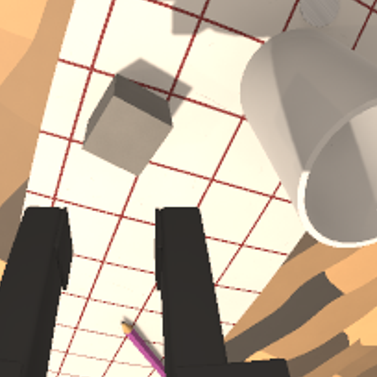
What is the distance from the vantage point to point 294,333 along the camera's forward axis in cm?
39.5

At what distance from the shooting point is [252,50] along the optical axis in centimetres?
22.0

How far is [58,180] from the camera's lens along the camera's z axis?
25.5cm

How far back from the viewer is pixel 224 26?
21.0 cm

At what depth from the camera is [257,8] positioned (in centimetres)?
20.6

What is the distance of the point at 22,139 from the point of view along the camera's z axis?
0.235m

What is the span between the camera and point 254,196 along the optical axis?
28.1 centimetres

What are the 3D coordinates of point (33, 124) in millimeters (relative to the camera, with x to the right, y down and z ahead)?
(-94, -38, 230)

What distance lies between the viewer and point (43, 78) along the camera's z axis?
214mm

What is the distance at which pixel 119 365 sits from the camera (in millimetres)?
394

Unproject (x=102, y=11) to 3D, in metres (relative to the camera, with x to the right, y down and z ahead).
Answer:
(-0.045, -0.094, 0.197)
